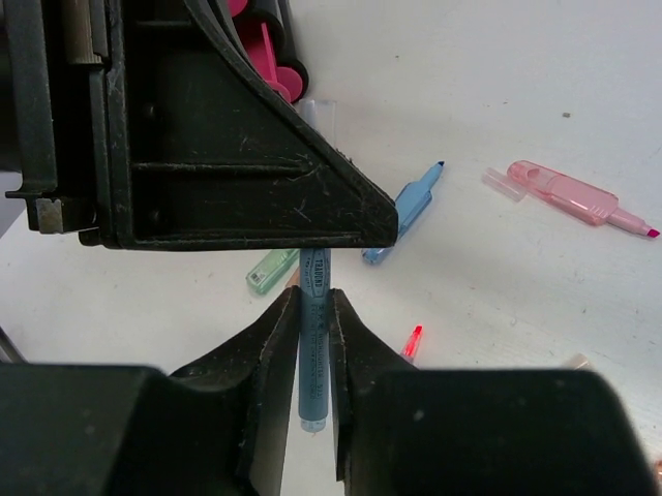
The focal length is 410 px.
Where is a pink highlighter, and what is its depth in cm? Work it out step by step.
Location: (594, 206)
Edges: (577, 217), (590, 185)
Apparent size = sqrt((590 - 577)**2 + (217 - 185)**2) = 35 px
Physical size ~ 2.6 cm
Distance = focal length * physical size / apparent size = 410 * 2.6 / 35 = 30.5 cm
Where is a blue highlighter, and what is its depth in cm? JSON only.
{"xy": [415, 196], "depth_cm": 36.2}
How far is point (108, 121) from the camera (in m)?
0.108
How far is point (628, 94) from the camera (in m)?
0.340
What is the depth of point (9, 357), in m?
0.504
